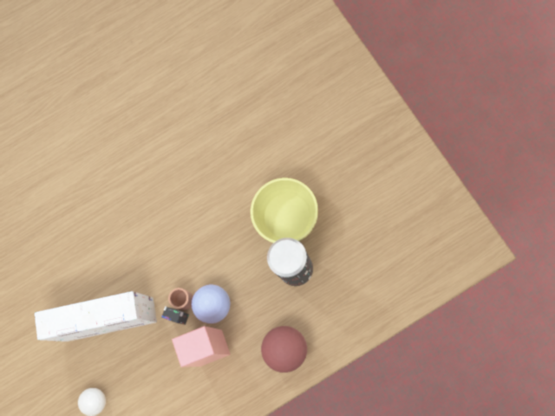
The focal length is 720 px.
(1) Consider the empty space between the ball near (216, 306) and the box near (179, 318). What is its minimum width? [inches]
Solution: roughly 0.5 inches
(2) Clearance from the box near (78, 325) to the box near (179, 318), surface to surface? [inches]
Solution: roughly 0.8 inches
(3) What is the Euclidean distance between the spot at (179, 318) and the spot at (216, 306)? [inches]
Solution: roughly 2.3 inches
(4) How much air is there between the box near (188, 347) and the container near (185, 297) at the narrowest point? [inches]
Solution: roughly 1.9 inches
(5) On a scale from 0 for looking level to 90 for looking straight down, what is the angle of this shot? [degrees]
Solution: roughly 76°
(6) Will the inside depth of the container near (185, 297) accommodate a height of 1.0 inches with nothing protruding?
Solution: yes
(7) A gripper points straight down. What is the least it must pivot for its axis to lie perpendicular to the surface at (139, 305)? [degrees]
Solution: roughly 90°
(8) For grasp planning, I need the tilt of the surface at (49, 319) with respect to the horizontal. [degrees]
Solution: roughly 0°
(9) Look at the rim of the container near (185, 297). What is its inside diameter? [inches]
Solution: roughly 1.0 inches
